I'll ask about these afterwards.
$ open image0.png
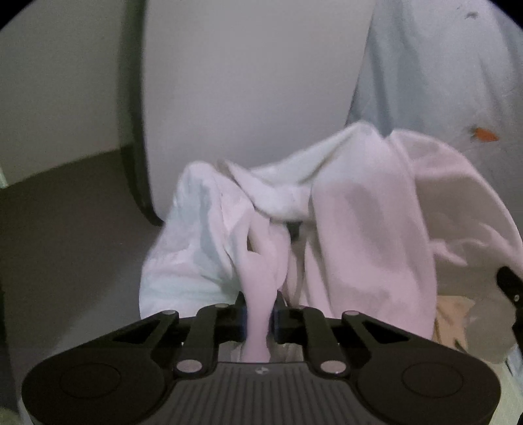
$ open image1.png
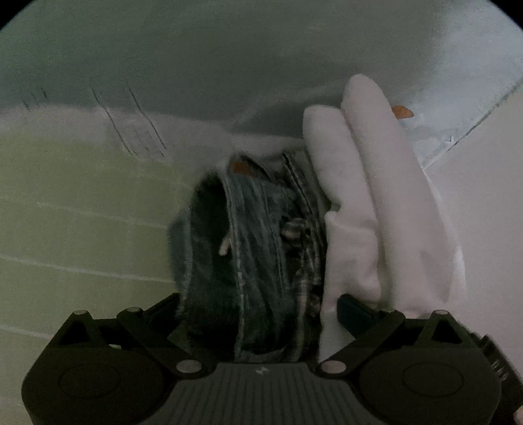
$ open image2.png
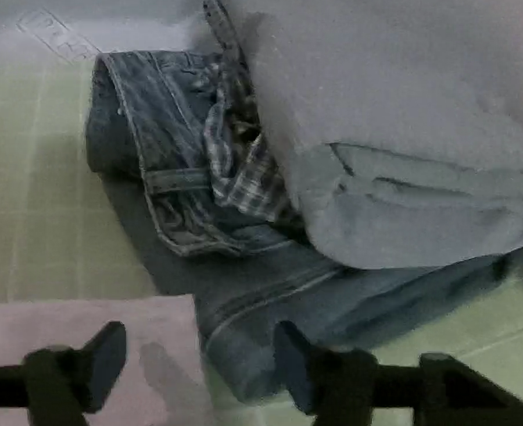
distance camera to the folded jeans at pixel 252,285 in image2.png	20.9 centimeters
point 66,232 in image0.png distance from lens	29.9 centimeters
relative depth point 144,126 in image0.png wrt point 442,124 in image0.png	-10.4 centimeters
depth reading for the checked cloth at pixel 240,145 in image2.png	23.9 centimeters
